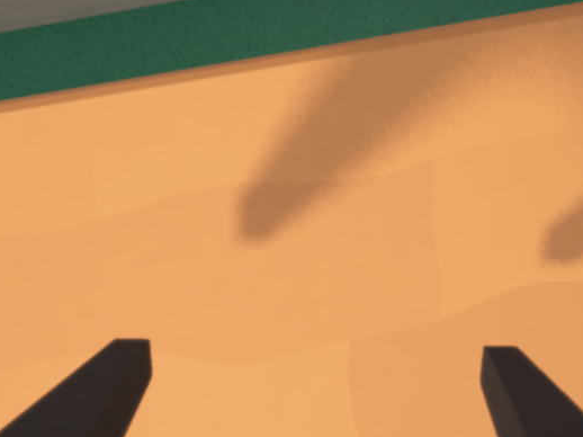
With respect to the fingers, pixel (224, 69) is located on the left.
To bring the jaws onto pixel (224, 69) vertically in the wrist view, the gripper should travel six centimetres up.
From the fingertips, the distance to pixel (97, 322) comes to seven centimetres.
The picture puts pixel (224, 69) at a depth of sixteen centimetres.
